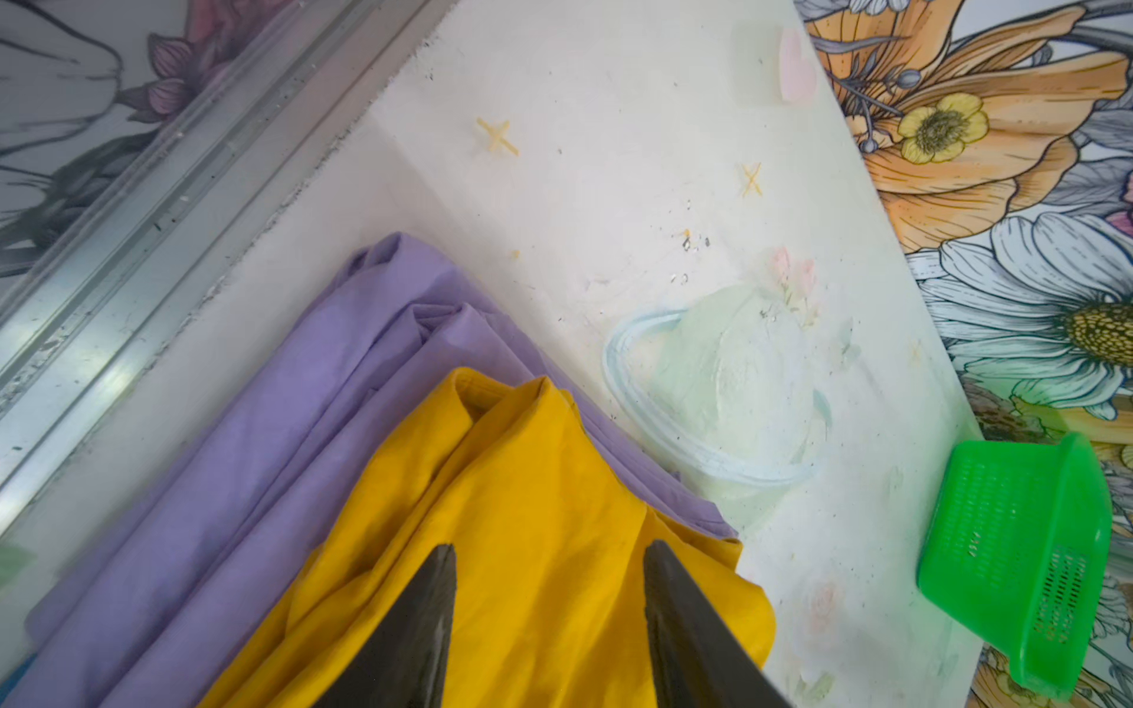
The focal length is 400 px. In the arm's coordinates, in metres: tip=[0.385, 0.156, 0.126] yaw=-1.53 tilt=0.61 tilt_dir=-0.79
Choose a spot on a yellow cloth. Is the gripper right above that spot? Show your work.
Yellow cloth: pixel (490, 475)
Where the gripper would land: (482, 488)
Offset right in the picture: about 0.003 m
Offset up in the picture: about 0.004 m
Picture right, in the arm's axes = (cos(yaw), sin(yaw)) = (cos(-1.53), sin(-1.53)) = (0.041, -0.999)
Picture up, in the arm's axes = (-sin(yaw), cos(yaw)) = (0.999, 0.041)
Move = offset right * picture right + offset up * picture up = 0.003 * (0.041, -0.999) + 0.004 * (0.999, 0.041) = (0.004, -0.003) m
Target = tip + move = (0.385, 0.156) + (0.004, -0.003) = (0.389, 0.153) m
Distance to move = sqrt(0.004^2 + (-0.003)^2) = 0.005 m
Lined up (within 0.02 m)? 0.005 < 0.02, so yes
